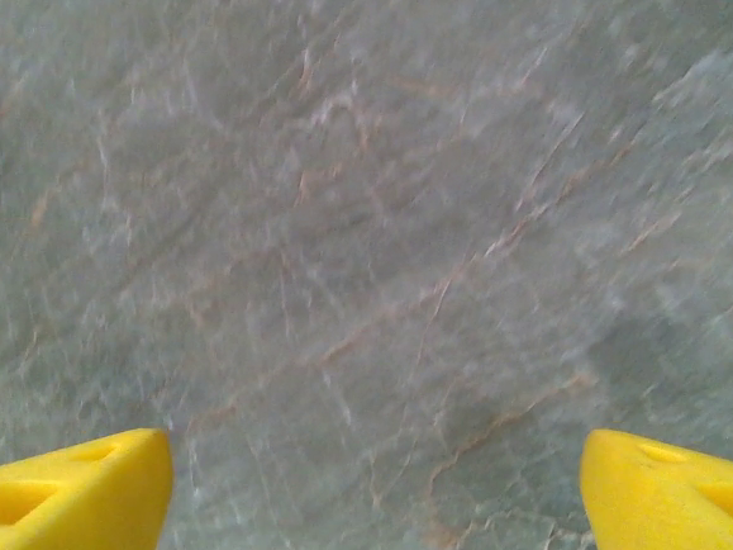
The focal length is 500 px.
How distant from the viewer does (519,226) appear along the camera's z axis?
160 millimetres

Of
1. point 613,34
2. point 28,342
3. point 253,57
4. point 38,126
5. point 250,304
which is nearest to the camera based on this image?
point 613,34

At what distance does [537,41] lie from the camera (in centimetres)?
16.7

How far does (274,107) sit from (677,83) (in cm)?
15.5

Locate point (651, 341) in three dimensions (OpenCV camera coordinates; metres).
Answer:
(0.080, 0.019, 0.137)

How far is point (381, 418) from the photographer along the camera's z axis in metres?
0.172

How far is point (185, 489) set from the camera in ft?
0.684

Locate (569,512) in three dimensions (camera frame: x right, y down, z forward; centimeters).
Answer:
(5.8, 6.8, 14.1)

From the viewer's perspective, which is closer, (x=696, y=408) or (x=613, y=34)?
(x=696, y=408)

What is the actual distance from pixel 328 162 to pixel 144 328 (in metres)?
0.120

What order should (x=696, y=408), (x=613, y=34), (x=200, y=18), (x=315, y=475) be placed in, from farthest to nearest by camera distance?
(x=200, y=18) → (x=315, y=475) → (x=613, y=34) → (x=696, y=408)

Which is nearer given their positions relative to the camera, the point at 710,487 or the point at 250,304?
the point at 710,487

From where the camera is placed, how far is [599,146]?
15.2cm

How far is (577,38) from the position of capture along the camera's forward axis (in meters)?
0.160

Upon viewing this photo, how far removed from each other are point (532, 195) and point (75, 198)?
0.250 m

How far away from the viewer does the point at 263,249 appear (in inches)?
8.22

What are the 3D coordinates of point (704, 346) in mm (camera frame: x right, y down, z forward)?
(91, 19, 131)

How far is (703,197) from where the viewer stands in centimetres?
13.7

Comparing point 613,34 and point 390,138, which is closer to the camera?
point 613,34

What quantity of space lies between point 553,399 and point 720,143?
0.286ft

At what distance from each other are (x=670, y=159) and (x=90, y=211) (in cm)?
27.3

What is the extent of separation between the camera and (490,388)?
156 mm

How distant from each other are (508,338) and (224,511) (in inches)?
5.18
